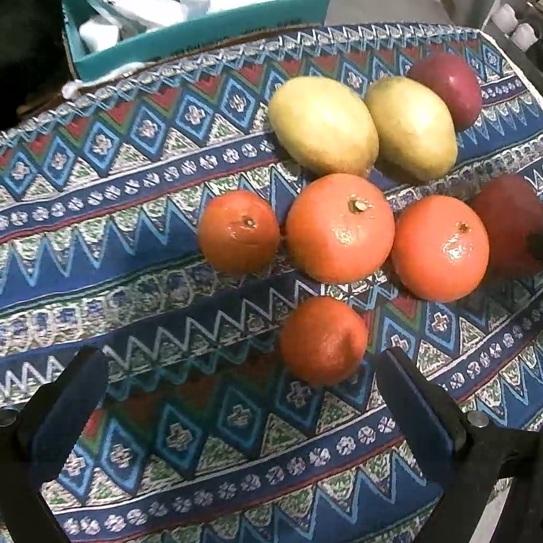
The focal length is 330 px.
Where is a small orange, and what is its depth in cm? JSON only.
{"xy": [322, 340], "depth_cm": 14.8}
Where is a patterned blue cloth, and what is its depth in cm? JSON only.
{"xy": [56, 226], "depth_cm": 19.8}
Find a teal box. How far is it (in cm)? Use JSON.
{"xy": [199, 29], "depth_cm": 31.5}
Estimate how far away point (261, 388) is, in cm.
17.7
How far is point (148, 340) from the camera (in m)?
0.181
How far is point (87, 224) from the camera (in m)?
0.202
